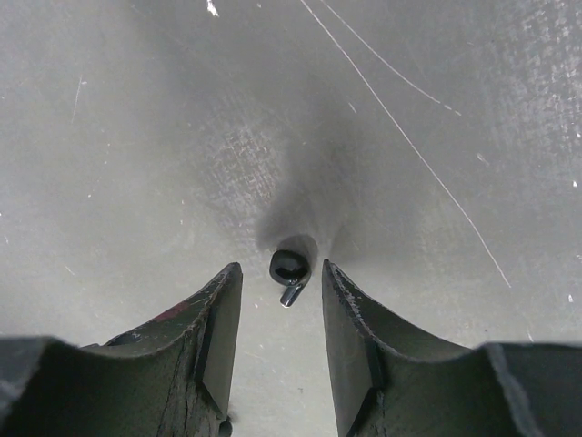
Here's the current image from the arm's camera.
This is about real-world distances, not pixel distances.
Question: How far would I have to move to get from the point at (452, 346) to the point at (373, 144) in a straight line? No need to be exact.
Answer: ~8 centimeters

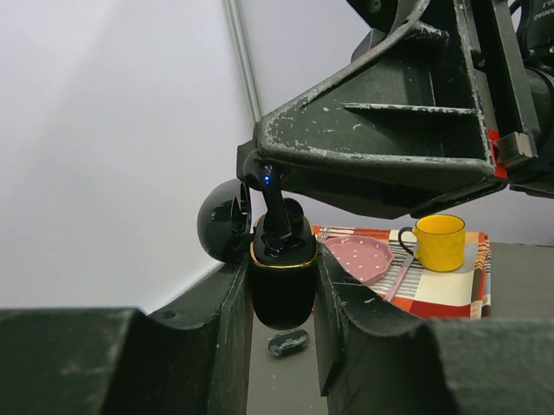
Question: How far would I have to move to get from the point at (411, 22) to the point at (4, 128) in a straight line? No need to be exact.
Answer: ~62 centimeters

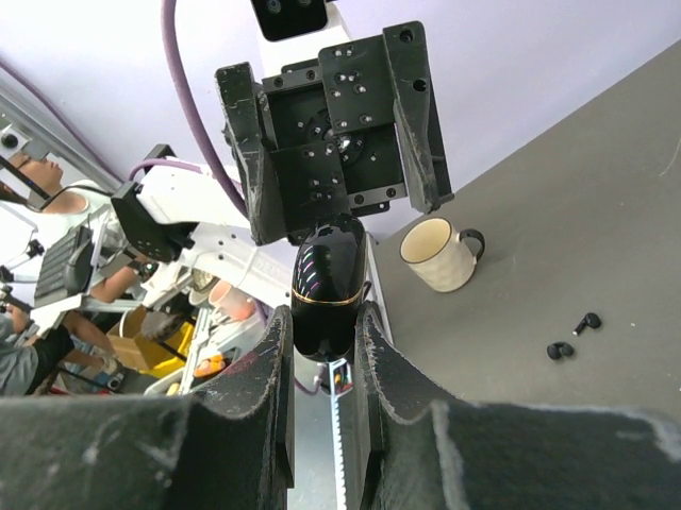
Question: How far would I have to move to get from the point at (70, 344) to the point at (488, 81) in a straight line? No need to be exact.
Answer: ~299 centimeters

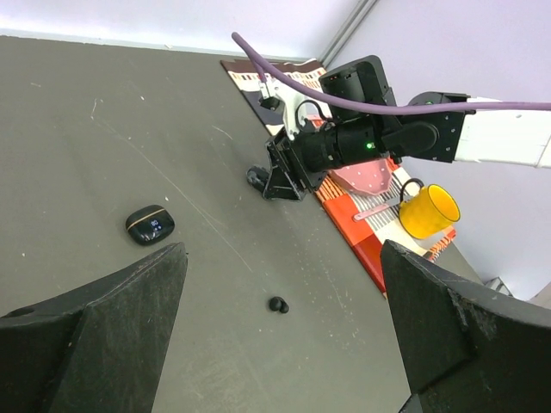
Question: How far would I have to move to get from the point at (263, 355) to the point at (224, 306) in a straight line? No need to be exact.
Answer: ~8 centimeters

